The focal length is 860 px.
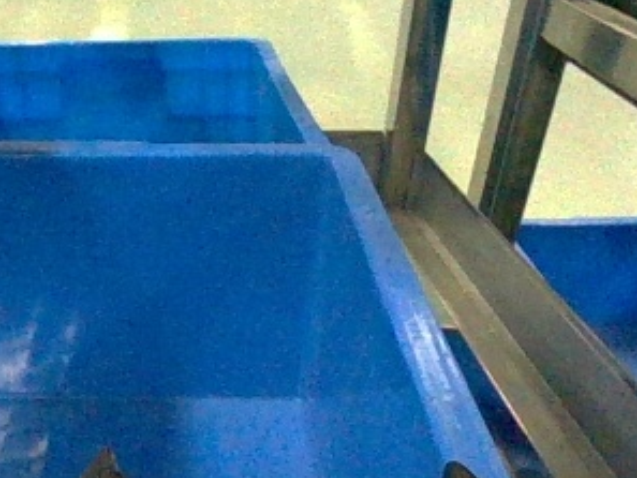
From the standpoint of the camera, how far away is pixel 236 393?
55.1 cm

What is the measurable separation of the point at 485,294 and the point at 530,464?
0.589 ft

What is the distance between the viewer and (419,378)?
0.294m

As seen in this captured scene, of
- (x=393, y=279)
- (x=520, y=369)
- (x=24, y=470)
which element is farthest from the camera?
(x=520, y=369)

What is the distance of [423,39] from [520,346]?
0.360 meters

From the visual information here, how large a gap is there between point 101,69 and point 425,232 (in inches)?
14.71

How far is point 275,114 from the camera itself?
2.385ft

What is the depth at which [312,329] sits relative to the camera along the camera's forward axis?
53.0 centimetres

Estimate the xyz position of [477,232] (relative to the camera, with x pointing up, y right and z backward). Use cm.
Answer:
(0.4, 13.9, -79.0)

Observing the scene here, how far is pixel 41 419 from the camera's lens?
518 millimetres

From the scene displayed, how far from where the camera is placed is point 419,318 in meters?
0.331

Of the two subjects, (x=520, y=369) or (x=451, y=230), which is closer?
(x=520, y=369)

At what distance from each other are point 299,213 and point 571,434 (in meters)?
0.240

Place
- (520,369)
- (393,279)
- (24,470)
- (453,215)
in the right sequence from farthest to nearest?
(453,215) → (520,369) → (24,470) → (393,279)

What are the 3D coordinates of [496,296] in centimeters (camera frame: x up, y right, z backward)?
(-4.9, 14.5, -73.4)

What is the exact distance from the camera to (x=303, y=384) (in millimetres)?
550

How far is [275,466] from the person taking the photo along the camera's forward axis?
50.0cm

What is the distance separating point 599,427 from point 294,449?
195mm

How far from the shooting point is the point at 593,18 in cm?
76.7

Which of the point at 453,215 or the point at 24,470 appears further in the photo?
the point at 453,215

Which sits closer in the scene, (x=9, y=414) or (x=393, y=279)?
(x=393, y=279)

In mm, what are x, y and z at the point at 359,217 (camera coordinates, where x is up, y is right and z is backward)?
(10, 19, -418)

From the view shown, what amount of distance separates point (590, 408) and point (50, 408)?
0.347 m
